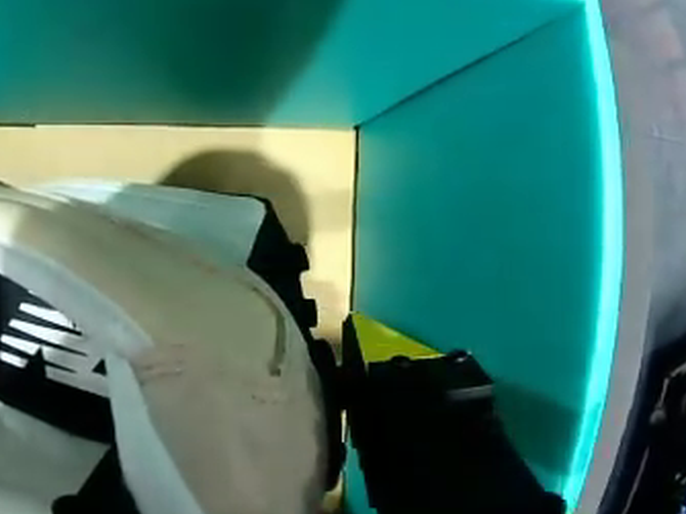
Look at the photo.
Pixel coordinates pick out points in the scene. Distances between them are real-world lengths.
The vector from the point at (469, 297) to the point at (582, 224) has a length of four centimetres.
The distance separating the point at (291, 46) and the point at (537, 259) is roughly eight centimetres.
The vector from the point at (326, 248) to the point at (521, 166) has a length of eleven centimetres.
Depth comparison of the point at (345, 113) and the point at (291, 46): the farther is the point at (345, 113).
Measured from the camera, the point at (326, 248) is twenty centimetres away.
